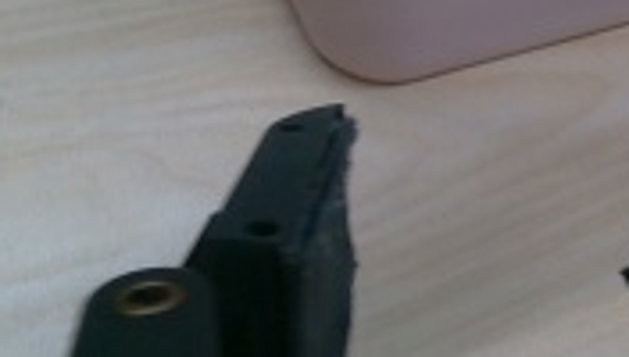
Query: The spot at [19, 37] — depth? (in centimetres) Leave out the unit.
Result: 19.1
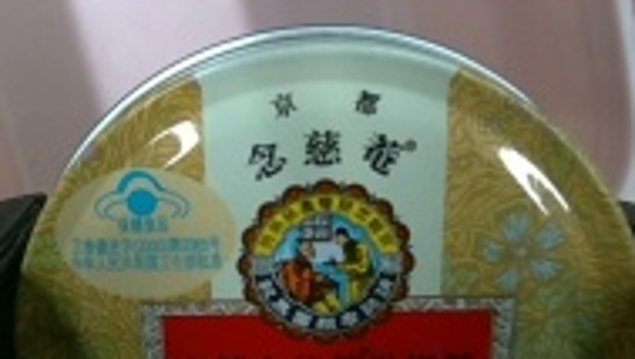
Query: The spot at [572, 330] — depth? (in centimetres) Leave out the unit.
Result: 7.4
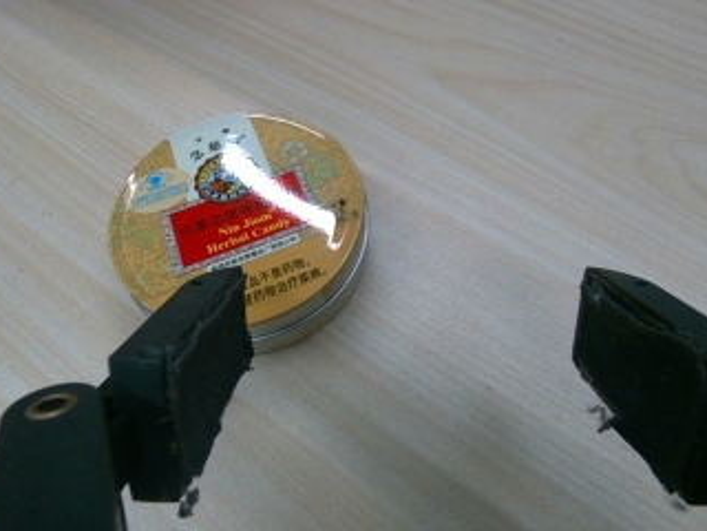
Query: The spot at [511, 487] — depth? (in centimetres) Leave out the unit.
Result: 11.7
